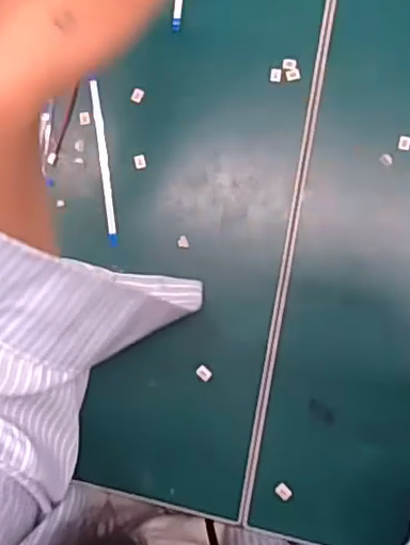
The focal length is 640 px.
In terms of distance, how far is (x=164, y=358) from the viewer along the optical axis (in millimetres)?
414

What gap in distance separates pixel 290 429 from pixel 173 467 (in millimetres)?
74

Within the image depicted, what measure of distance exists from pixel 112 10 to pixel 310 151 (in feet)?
0.71

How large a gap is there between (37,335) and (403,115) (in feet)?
0.86

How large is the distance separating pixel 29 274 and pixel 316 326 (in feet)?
0.66

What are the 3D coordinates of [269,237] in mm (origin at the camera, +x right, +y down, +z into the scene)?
(39, -24, 414)

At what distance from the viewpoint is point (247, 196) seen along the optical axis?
41.6cm

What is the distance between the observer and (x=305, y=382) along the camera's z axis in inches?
16.38

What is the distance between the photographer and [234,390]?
414mm

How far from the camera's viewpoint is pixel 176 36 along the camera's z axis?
0.41 meters

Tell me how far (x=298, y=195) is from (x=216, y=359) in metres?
0.11

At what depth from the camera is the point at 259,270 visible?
1.357 ft

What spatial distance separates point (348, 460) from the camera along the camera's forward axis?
417 millimetres

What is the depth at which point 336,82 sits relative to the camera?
1.355ft

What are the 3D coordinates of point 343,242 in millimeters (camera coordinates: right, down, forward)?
(84, -21, 415)

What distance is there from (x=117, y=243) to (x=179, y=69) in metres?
0.12

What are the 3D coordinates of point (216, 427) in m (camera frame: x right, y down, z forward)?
(0.005, 0.092, 0.414)

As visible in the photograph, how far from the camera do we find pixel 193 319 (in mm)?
415
